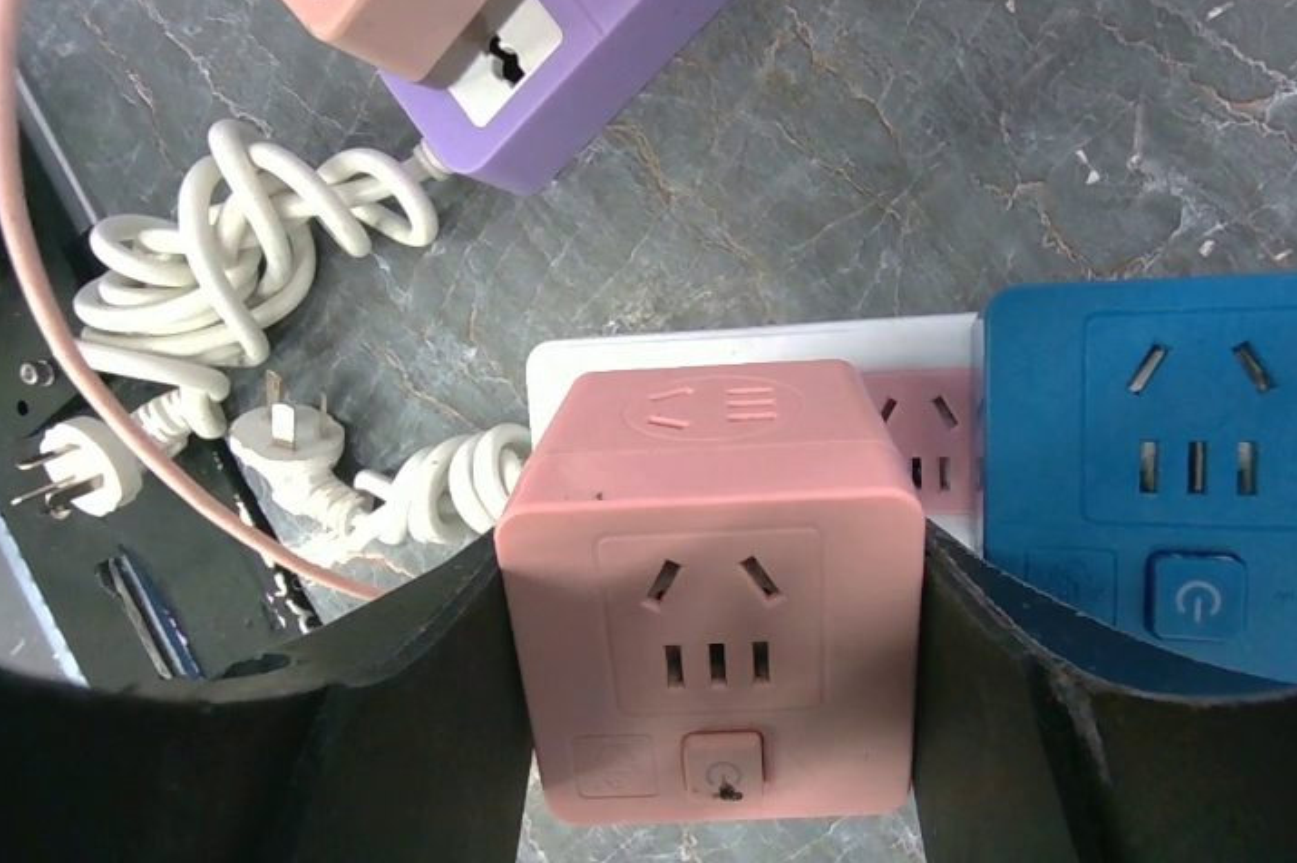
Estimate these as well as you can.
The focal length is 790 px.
> Which way in the image should the blue adapter be dragged so it ends up nearer the pink plug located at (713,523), left or right? Answer in JSON.
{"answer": "left"}
> If a tracker's offset is estimated x minus true x (rightward positive), and it put the estimate on the blue adapter when the truth was the pink plug, is the offset positive or negative? Answer in JSON.
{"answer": "positive"}
